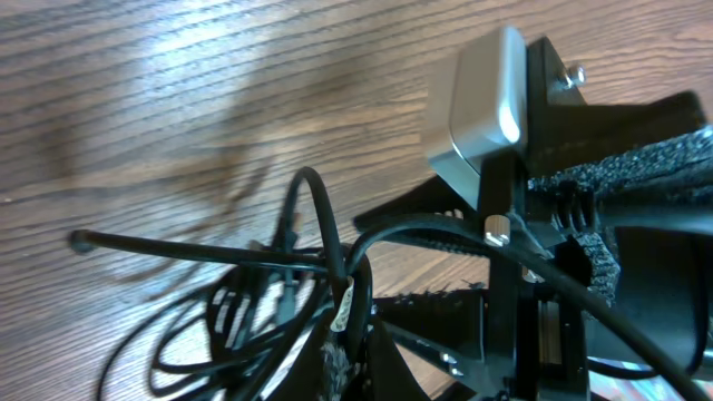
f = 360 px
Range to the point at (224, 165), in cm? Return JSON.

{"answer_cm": 22}

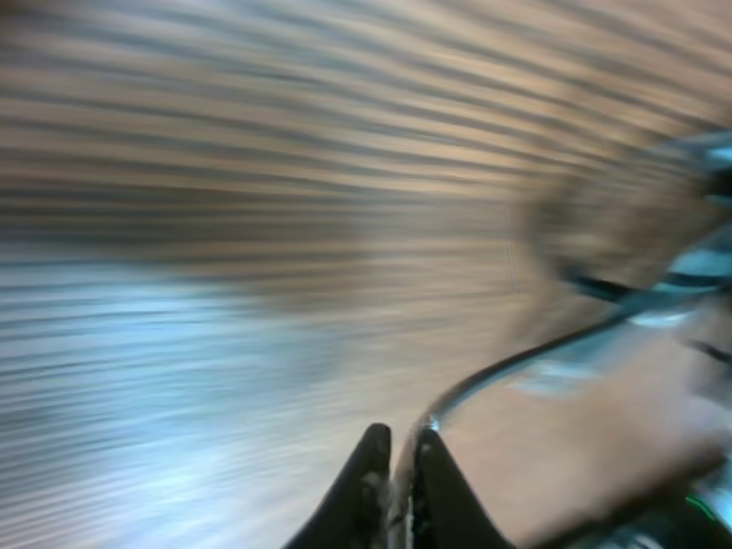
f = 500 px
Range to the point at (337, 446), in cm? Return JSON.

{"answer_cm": 14}

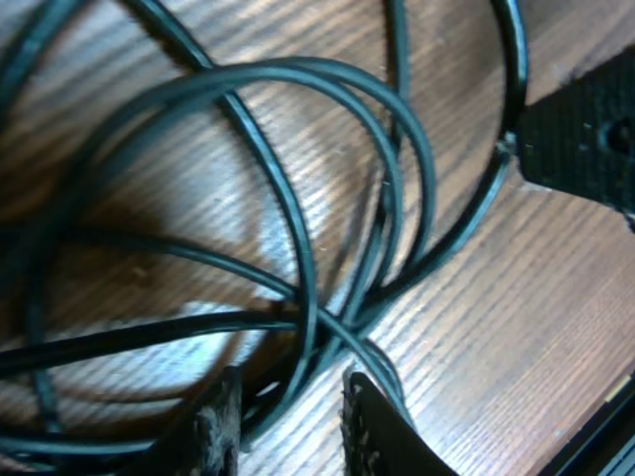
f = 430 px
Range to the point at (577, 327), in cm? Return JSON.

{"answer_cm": 21}

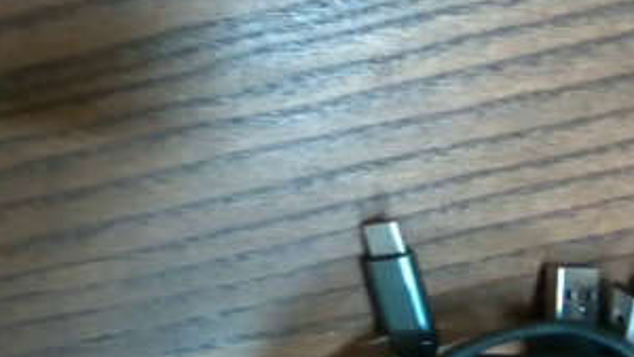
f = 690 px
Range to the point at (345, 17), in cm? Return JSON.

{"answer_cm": 14}

